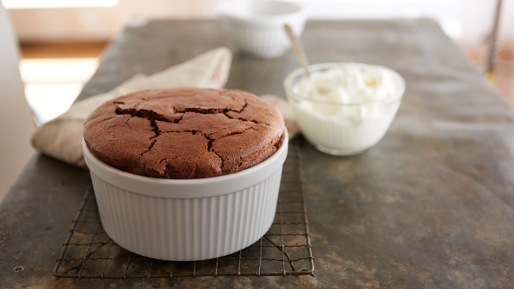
[INFO] real distance the wire cooling rack @ (244, 262) to the white ramekin @ (187, 209): 8 cm
[INFO] true length of the risen souffle dome: 18 cm
[INFO] less depth (the wire cooling rack vs the metal spoon): the wire cooling rack
[INFO] the metal spoon @ (297, 49)–the risen souffle dome @ (184, 132) distance: 30 cm
